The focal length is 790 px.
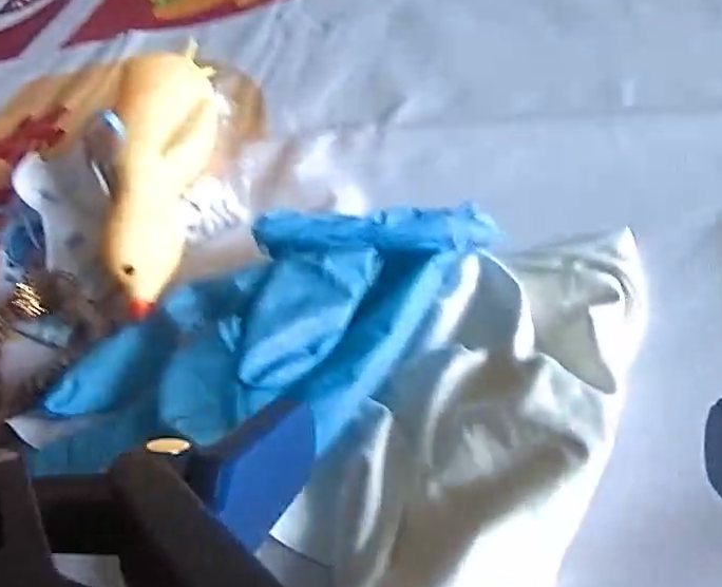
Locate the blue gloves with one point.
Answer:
[321, 299]

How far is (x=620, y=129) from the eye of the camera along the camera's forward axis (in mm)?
290

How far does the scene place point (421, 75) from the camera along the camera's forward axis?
0.361 metres

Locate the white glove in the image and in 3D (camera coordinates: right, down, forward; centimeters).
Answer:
(532, 352), at (4.7, 1.6, 21.2)

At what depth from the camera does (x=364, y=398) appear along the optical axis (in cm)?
21.5

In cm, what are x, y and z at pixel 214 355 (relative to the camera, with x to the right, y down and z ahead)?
(-4.2, 1.8, 22.4)

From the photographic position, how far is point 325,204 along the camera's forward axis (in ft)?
0.980

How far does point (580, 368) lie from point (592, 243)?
6.7 centimetres

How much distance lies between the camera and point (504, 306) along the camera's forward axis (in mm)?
230

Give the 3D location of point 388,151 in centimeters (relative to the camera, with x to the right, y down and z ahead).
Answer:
(1.1, -5.6, 30.9)

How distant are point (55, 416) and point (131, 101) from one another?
0.122 metres

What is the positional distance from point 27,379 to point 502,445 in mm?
182

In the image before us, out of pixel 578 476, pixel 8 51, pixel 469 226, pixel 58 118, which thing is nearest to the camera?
pixel 578 476

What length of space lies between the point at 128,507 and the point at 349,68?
0.327 meters

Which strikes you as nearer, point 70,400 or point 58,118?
point 70,400

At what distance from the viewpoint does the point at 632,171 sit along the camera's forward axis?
0.896 feet

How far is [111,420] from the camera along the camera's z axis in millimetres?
227

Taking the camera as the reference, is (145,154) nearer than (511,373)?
No

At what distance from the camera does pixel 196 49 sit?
44.3 centimetres
